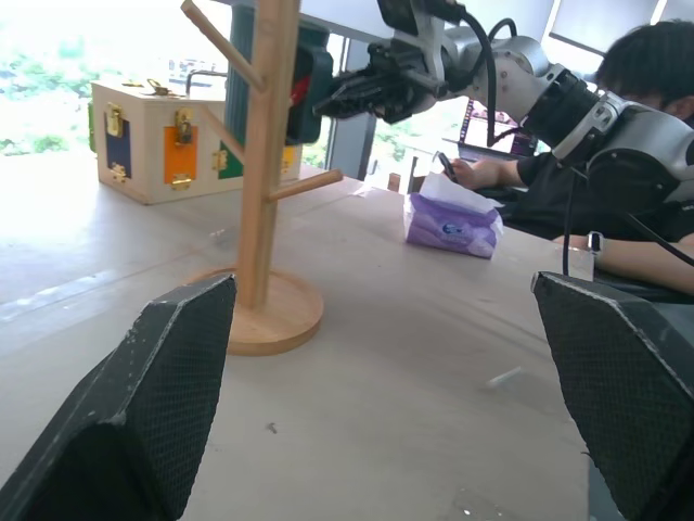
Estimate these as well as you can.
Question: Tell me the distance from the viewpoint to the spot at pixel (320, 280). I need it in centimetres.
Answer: 43.3

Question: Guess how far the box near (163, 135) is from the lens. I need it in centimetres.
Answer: 49.8

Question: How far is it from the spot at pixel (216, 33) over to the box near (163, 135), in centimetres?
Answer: 31.3

